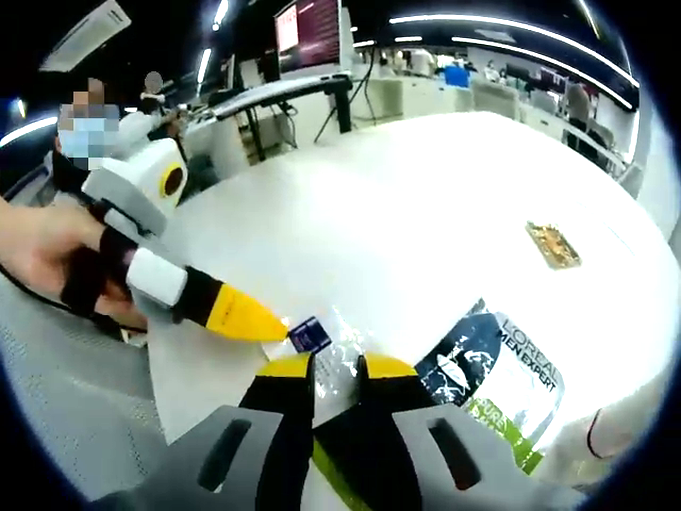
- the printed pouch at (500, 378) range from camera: 3.6 inches
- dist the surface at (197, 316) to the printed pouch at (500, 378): 6.8 inches
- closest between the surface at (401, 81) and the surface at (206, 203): The surface at (206, 203)
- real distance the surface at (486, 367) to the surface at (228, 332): 5.8 inches
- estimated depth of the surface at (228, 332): 4.1 inches
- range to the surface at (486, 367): 3.9 inches
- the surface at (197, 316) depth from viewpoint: 3.8 inches
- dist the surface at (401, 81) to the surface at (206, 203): 111.6 inches
